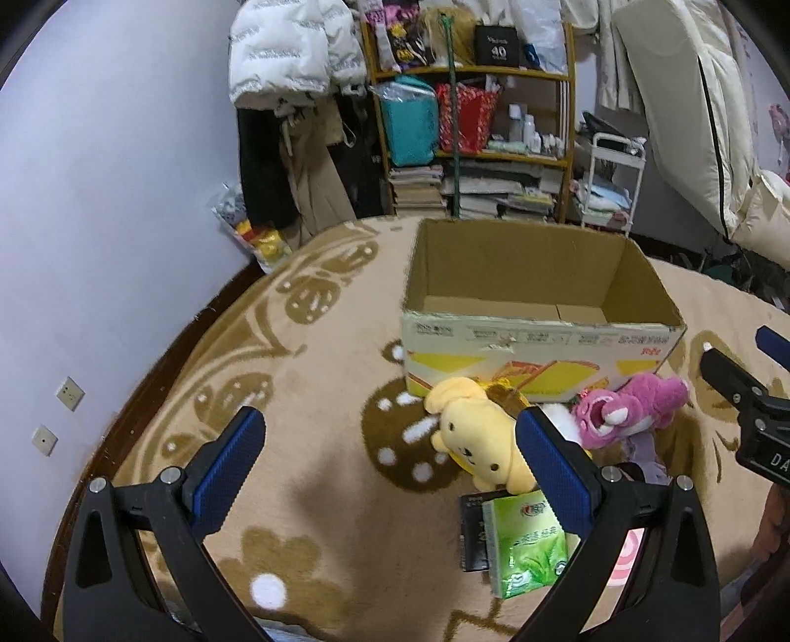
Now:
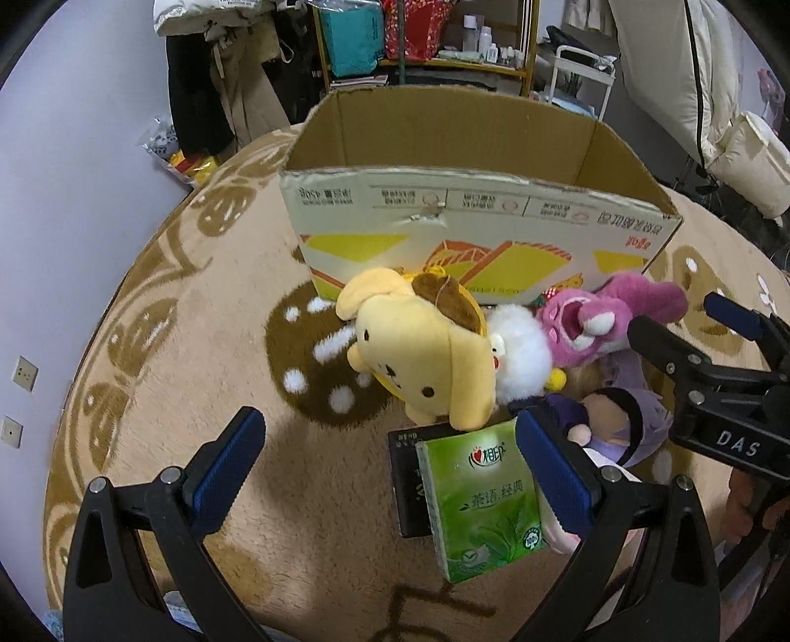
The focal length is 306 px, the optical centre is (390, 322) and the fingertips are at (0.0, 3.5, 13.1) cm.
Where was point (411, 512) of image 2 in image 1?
[473, 553]
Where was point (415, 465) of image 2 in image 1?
[480, 518]
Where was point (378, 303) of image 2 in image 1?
[462, 404]
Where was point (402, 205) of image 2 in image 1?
[485, 339]
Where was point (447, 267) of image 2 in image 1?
[510, 378]
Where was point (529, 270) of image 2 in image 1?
[568, 378]
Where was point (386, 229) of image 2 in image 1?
[471, 353]
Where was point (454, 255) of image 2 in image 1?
[516, 370]
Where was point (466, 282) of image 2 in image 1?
[522, 387]
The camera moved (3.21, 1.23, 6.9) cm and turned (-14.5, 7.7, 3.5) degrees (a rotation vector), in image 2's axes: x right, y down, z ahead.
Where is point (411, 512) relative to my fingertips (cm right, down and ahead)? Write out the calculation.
In image 1: (473, 553)
Lens distortion: too large to triangulate
Depth by eye ≈ 13.8 cm
Right of the camera ≈ 1.1 cm
Down from the camera ≈ 10.0 cm
Offset = (right, down, depth) - fingertips = (1.1, 10.0, 13.8) - (0.0, 3.5, 13.1) = (1.1, 6.5, 0.7) cm
Would closing now pinch that exact spot? no
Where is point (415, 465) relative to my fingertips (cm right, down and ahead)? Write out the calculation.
In image 1: (480, 518)
Lens distortion: too large to triangulate
Depth by eye ≈ 15.0 cm
Right of the camera ≈ 1.3 cm
Down from the camera ≈ 7.6 cm
Offset = (right, down, depth) - fingertips = (1.3, 7.6, 15.0) - (0.0, 3.5, 13.1) = (1.3, 4.1, 1.9) cm
Would closing now pinch that exact spot? no
